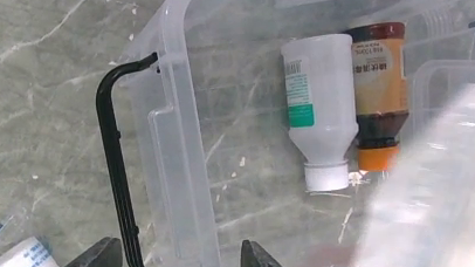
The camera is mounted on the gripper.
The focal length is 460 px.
Q: Estimate how far from the lens the brown bottle at (x=378, y=43) is.
Options: 155 millimeters | 298 millimeters
A: 298 millimeters
Q: teleop here, will the white bottle at (x=318, y=64) fit between the pads at 30 millimeters open?
Options: No | Yes
A: No
Q: Which of these is closer to the viewer: the black handle at (x=108, y=121) or the white bottle at (x=318, y=64)?
Options: the white bottle | the black handle
A: the black handle
Q: how long the white bottle at (x=318, y=64) in real life
Options: 98 millimeters | 53 millimeters | 182 millimeters | 29 millimeters
A: 98 millimeters
